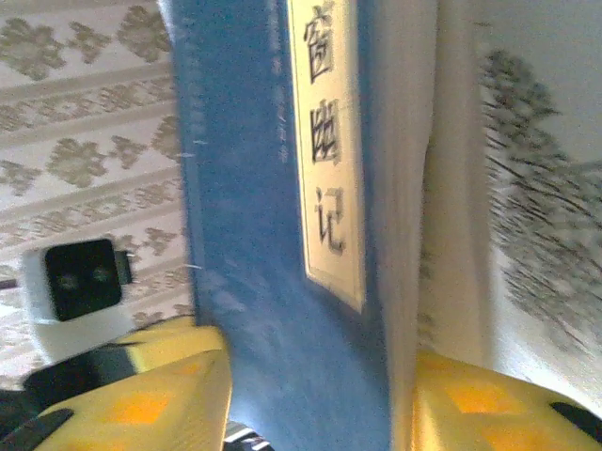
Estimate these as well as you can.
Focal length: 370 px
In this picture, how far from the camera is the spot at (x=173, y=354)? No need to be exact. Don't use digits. Sixteen centimetres.
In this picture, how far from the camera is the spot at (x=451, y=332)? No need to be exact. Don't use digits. Twelve centimetres.
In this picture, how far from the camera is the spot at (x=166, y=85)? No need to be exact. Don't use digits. Fifty-one centimetres.
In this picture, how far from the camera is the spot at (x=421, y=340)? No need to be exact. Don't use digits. Fourteen centimetres.
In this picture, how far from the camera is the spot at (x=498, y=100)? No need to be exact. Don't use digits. Eight centimetres.
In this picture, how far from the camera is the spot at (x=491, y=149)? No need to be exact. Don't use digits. Eight centimetres.
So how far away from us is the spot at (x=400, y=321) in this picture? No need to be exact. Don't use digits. Eight centimetres.
